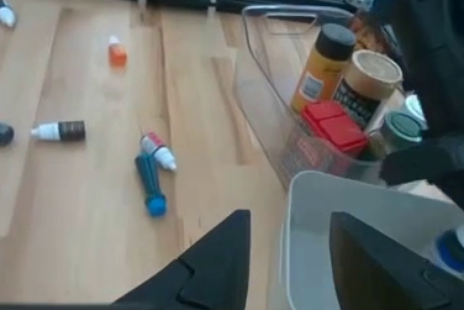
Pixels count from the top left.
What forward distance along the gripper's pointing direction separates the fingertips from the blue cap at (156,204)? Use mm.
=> around 228 mm
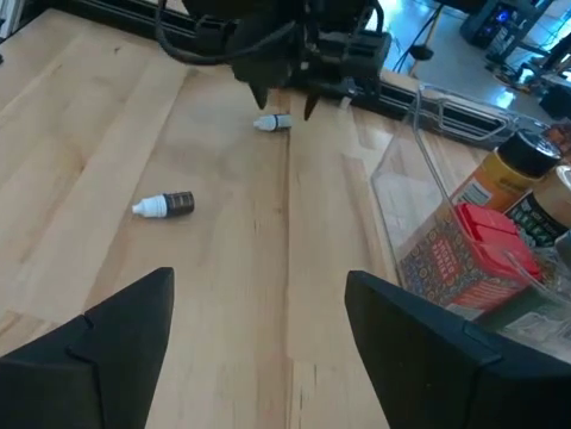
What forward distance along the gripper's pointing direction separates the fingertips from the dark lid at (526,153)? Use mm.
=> around 235 mm
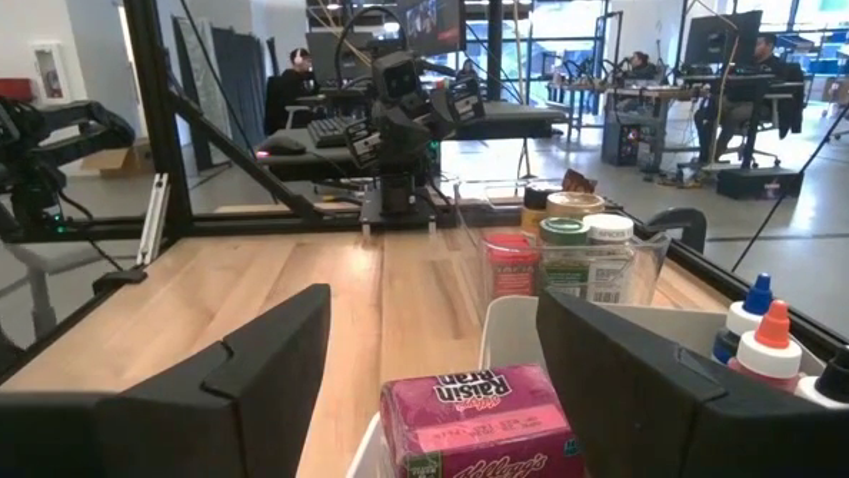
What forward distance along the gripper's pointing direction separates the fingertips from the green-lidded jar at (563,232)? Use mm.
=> around 281 mm
